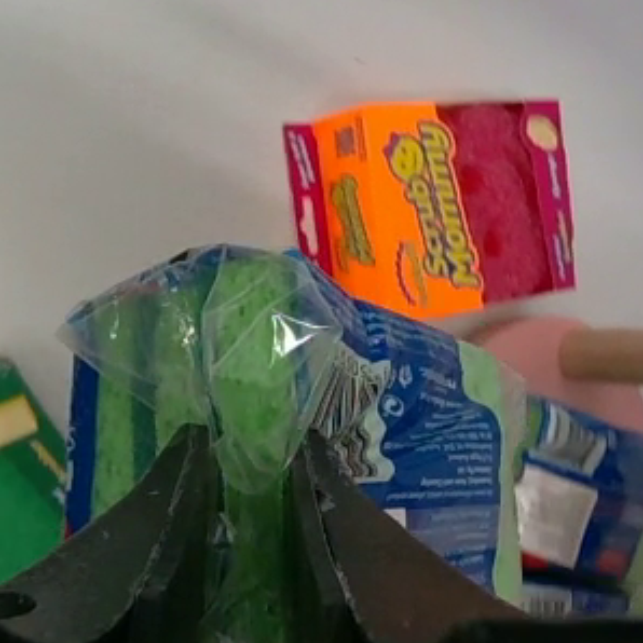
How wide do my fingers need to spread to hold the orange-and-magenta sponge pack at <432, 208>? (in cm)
Approx. 10.1 cm
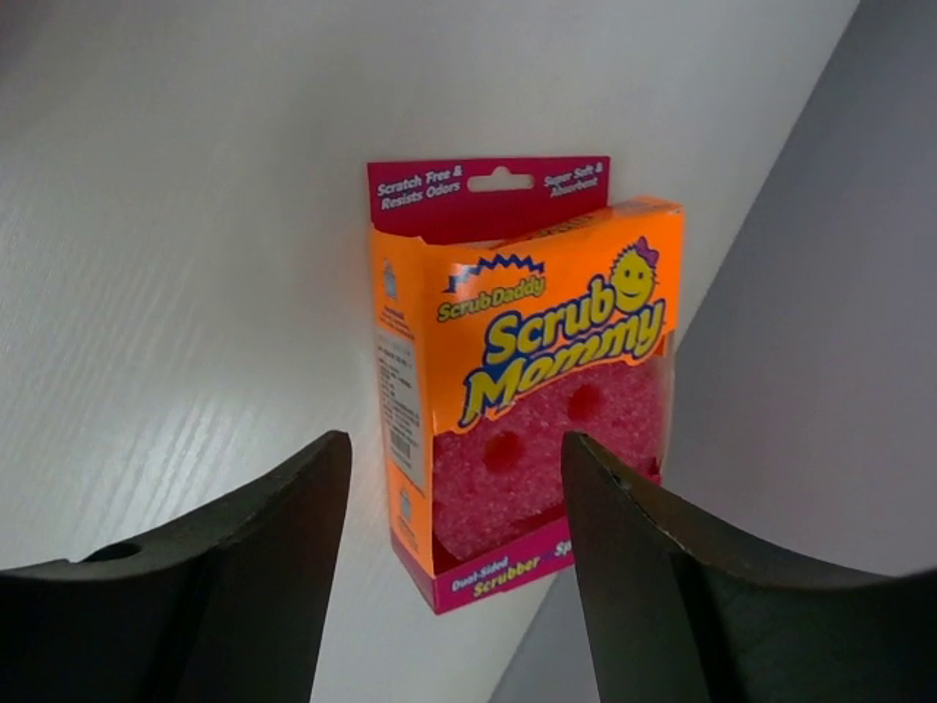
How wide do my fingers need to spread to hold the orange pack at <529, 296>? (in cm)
Approx. 10.7 cm
